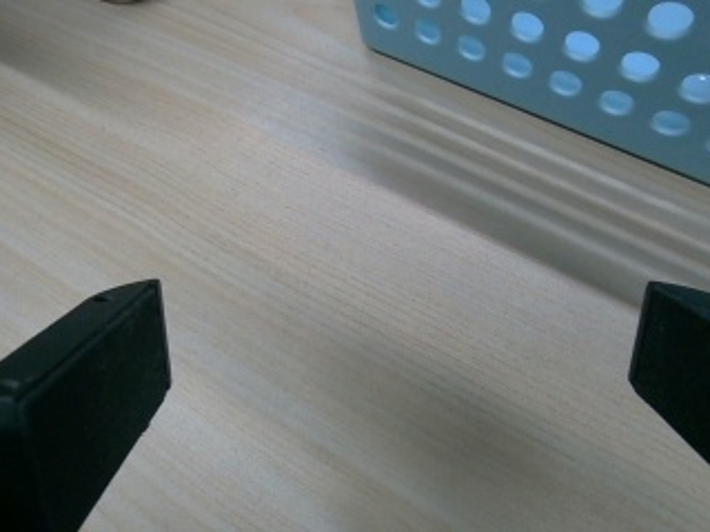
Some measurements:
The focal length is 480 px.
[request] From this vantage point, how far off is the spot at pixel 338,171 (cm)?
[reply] about 16.6 centimeters
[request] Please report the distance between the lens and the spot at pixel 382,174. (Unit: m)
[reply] about 0.164 meters
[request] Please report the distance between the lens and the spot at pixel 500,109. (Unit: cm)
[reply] about 16.5 centimeters
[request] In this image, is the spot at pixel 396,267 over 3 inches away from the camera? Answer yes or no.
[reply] yes
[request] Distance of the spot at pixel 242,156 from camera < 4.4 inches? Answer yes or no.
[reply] no
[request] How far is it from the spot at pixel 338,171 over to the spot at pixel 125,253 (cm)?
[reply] about 7.9 centimeters
